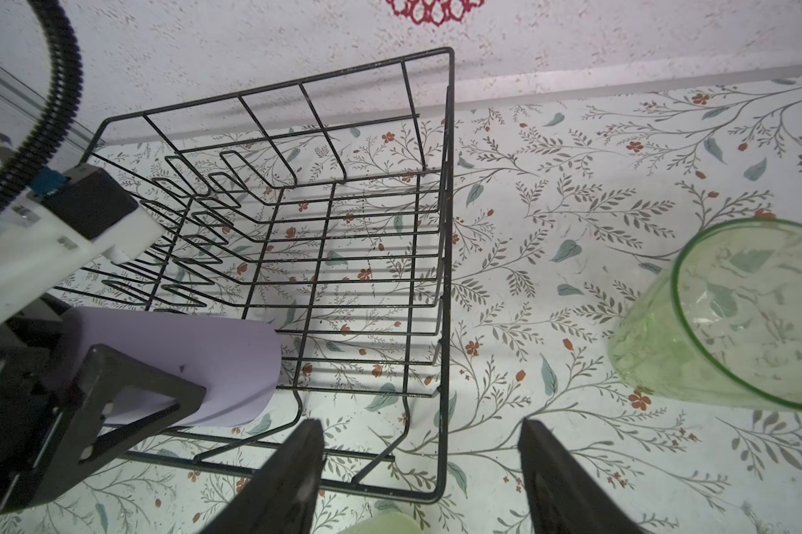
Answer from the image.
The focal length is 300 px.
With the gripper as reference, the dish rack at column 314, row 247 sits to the left.
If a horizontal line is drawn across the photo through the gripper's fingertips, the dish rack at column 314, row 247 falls above it.
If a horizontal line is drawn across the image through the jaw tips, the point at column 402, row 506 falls below it.
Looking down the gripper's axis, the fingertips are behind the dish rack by 28.6 cm.
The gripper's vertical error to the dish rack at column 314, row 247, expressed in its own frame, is 6.6 cm down.
